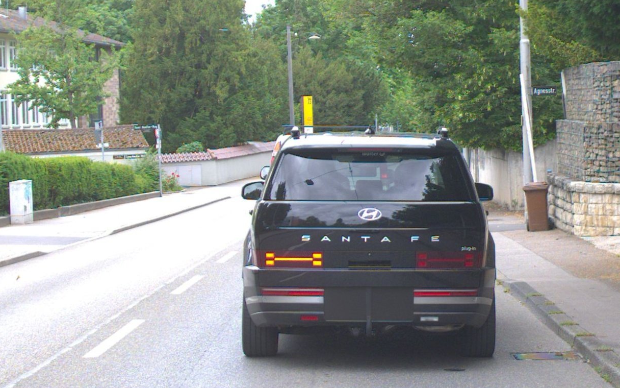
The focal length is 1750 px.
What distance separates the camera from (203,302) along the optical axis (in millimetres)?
18336

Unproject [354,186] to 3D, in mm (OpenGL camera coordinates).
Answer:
(353, 59, -14022)

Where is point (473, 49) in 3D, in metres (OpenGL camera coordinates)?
(4.49, 3.92, -47.78)

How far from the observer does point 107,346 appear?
14.0m

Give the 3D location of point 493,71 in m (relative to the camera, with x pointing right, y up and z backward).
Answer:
(4.53, 3.00, -42.88)

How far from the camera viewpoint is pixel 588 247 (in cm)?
2738

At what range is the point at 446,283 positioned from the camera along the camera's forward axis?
39.3ft

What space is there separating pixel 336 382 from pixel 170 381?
1136mm

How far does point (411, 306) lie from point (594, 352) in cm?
190

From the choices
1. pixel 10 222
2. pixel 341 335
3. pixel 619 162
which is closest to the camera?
pixel 341 335

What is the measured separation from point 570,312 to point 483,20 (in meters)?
28.5

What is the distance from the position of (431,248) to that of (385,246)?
0.31 m

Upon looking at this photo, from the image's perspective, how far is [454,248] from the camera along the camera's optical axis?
1201 centimetres

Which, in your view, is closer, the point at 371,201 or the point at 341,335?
the point at 371,201

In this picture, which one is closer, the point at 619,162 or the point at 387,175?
the point at 387,175

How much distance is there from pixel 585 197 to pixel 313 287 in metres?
19.2

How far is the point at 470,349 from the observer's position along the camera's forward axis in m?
12.3

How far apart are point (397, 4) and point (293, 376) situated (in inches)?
1432

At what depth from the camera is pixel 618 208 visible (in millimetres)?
29014

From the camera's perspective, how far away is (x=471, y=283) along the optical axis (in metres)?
12.1

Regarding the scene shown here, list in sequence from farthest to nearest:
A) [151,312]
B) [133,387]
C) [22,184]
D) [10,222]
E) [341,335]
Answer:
[22,184] > [10,222] > [151,312] > [341,335] > [133,387]

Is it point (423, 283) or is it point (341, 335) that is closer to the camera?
point (423, 283)

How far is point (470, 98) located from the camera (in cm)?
4366
